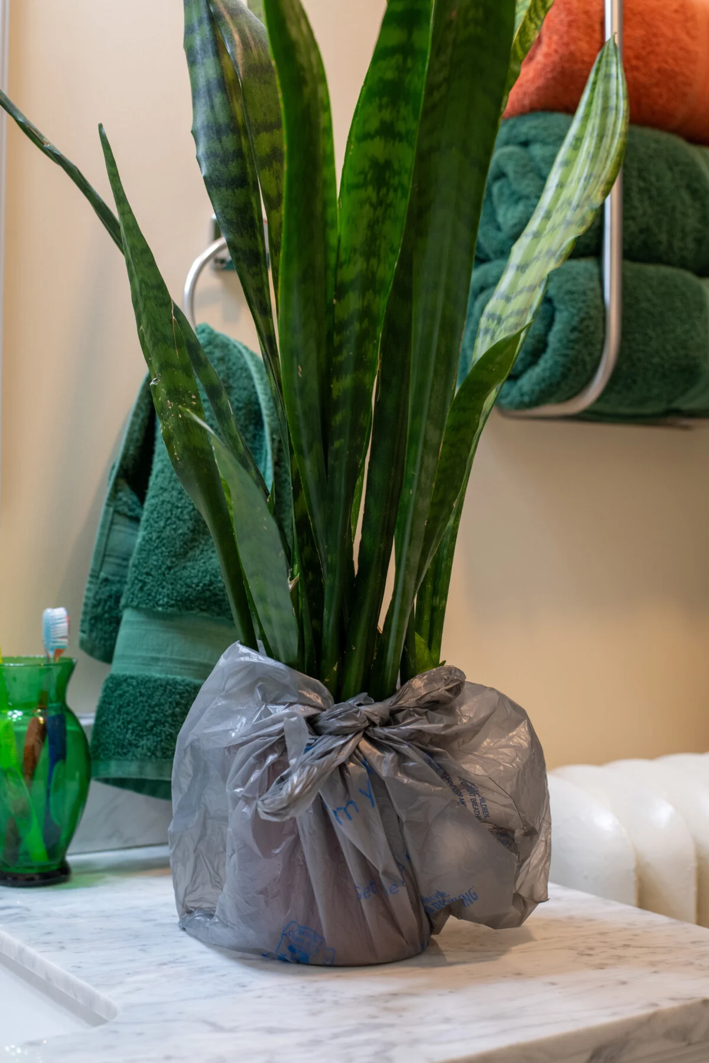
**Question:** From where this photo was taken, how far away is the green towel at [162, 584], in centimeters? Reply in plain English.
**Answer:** Depth: 106.9 cm.

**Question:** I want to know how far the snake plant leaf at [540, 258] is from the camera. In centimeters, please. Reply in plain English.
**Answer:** Close to 88.1 cm.

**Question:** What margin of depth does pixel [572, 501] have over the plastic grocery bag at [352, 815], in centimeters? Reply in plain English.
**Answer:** 60.9 cm farther.

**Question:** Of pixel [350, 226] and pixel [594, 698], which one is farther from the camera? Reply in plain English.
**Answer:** The farther one is pixel [594, 698].

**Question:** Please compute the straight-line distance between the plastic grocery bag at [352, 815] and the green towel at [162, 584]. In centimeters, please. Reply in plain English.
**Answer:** They're about 31.8 cm apart.

